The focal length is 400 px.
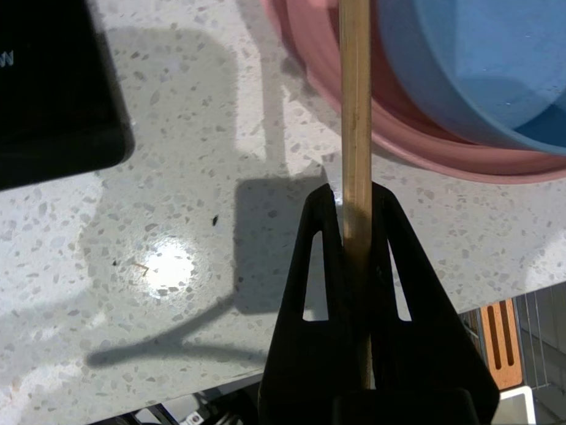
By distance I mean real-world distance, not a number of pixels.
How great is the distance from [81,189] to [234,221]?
2.39 inches

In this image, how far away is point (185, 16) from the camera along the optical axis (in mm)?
160

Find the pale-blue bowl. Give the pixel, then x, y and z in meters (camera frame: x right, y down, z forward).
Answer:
(536, 67), at (0.109, -0.063, 0.164)

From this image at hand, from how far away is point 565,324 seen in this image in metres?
0.677

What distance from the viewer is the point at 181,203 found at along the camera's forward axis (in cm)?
16.7

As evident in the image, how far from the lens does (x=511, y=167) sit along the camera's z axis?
157mm

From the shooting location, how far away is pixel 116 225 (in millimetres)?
167

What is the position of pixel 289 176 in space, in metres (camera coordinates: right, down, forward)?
(0.003, -0.015, 0.168)

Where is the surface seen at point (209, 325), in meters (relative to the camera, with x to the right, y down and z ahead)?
(-0.032, 0.049, 0.173)

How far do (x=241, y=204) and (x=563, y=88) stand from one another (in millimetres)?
147

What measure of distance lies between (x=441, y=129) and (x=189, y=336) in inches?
5.39

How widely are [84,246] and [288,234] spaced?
0.082m

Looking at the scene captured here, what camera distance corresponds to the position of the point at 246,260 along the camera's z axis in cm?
17.1

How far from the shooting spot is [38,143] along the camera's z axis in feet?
0.513

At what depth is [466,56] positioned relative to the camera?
0.537ft
